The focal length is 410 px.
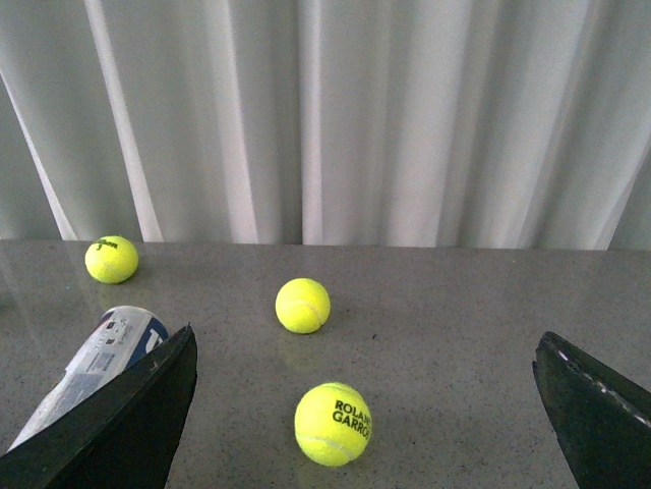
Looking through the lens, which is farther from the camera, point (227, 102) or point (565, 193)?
point (565, 193)

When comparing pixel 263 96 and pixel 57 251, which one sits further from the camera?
pixel 57 251

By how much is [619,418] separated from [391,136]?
604 mm

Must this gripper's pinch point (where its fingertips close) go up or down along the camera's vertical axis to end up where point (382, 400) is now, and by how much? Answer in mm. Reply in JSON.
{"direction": "down", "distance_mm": 135}

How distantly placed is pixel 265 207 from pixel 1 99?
422 mm

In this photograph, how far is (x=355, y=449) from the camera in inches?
13.26

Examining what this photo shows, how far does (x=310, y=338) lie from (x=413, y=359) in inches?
4.96

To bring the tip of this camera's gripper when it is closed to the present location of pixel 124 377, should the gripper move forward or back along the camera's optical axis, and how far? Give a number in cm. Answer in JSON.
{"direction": "back", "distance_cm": 2.3}

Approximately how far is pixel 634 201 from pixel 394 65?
470 mm

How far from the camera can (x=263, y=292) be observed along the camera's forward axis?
1.923 ft

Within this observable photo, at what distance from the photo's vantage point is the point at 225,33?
0.530 m

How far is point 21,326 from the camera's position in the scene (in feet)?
1.686

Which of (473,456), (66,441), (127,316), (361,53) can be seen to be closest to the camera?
(66,441)

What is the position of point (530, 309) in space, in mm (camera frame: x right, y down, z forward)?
(286, 83, 563)

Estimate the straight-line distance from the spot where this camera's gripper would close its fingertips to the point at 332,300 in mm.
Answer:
477

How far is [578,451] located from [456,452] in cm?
32.8

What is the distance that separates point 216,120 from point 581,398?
0.624 m

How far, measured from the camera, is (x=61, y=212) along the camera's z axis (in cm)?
67.7

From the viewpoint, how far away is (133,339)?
400 millimetres

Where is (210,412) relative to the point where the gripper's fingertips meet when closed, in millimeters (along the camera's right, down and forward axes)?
(-124, 141, 304)

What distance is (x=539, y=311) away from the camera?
0.561m

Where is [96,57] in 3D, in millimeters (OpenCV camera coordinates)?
(-326, -272, 568)

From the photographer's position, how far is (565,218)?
0.726m

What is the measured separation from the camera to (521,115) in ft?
1.985

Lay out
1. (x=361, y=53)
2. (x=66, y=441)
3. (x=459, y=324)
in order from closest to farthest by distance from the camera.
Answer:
(x=66, y=441), (x=459, y=324), (x=361, y=53)

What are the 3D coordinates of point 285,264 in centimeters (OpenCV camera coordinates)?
(-6.6, 2.4, 65.8)

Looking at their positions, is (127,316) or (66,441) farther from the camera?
(127,316)
